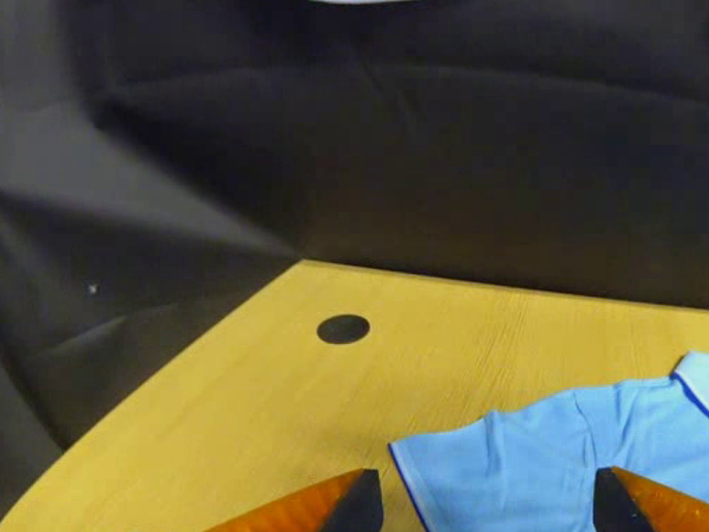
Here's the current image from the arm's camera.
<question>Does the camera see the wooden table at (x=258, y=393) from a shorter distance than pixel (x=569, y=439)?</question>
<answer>No</answer>
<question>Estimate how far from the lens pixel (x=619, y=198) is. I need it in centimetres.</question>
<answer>32.0</answer>
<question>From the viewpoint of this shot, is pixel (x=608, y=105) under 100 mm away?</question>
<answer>No</answer>
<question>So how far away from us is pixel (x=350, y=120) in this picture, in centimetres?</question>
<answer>38.0</answer>
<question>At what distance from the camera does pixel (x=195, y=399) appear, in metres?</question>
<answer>0.345</answer>
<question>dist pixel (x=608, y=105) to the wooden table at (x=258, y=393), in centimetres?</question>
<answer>36.9</answer>
